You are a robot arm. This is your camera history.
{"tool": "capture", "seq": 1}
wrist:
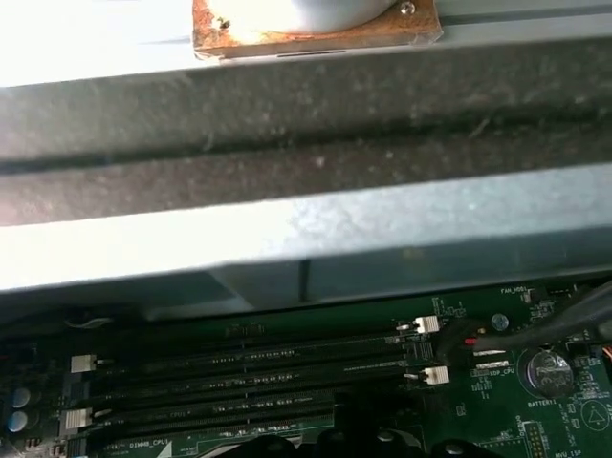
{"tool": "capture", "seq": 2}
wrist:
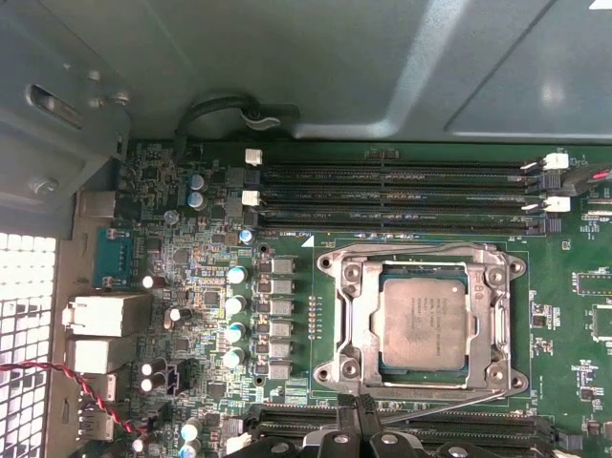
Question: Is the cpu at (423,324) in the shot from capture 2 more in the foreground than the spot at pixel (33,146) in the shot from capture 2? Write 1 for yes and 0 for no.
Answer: 0

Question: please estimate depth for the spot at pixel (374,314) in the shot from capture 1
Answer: approx. 17.5cm

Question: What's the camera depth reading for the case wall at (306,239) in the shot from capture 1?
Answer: approx. 3.2cm

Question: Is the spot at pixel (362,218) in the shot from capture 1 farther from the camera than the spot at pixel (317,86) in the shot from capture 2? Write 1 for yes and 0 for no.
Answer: 0

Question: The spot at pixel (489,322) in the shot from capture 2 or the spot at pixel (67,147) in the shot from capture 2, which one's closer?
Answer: the spot at pixel (67,147) in the shot from capture 2

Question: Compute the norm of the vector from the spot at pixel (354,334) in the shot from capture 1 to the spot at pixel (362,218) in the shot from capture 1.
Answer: approx. 14.8cm

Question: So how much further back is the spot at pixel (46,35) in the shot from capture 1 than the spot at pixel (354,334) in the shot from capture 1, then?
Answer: approx. 7.5cm

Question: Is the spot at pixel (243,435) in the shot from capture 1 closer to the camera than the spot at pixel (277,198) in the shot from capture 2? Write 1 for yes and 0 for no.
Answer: 1

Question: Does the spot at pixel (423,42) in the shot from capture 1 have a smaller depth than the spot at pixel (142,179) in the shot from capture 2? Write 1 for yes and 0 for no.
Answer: 0

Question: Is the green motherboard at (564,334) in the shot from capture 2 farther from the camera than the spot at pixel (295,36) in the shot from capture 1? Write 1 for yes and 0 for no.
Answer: 0

